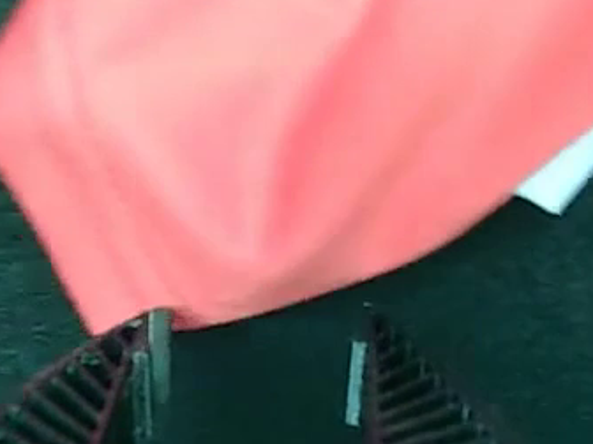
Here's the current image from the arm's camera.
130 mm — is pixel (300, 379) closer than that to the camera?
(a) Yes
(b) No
b
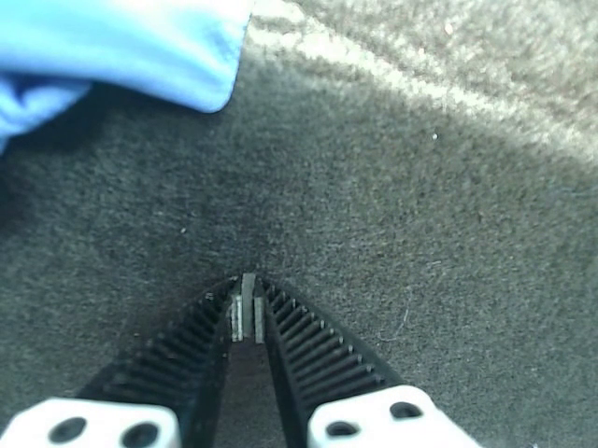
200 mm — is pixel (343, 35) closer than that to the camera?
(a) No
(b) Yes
b
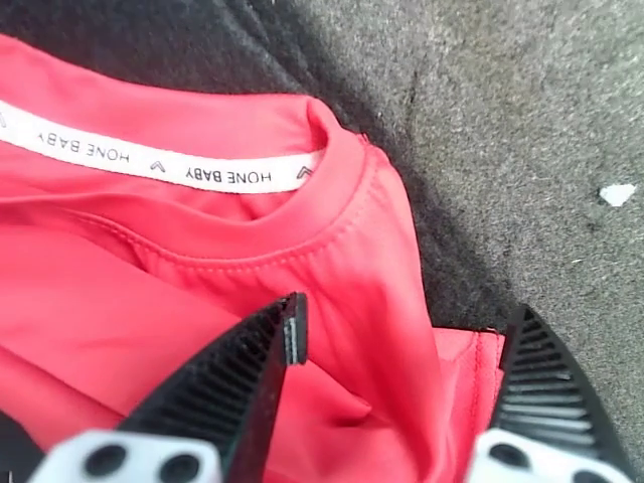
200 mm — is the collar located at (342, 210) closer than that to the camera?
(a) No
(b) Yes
b
